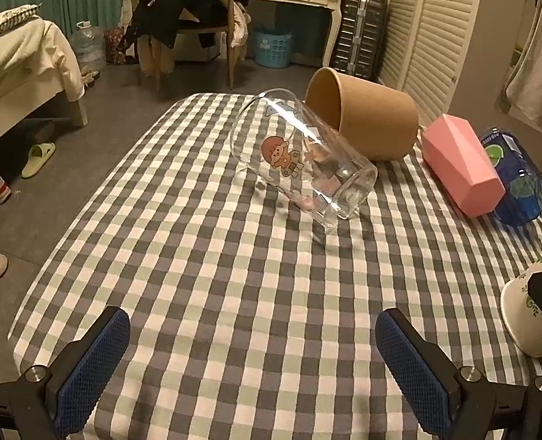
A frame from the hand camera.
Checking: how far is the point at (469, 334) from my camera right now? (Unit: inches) 6.3 in.
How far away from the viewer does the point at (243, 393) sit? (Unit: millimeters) 129 mm.
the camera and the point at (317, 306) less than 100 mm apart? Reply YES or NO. NO.
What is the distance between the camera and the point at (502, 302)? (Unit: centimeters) 17.6 cm.
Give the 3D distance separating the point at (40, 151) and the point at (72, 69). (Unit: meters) 0.401 m.
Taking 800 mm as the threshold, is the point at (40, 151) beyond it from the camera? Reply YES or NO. YES.
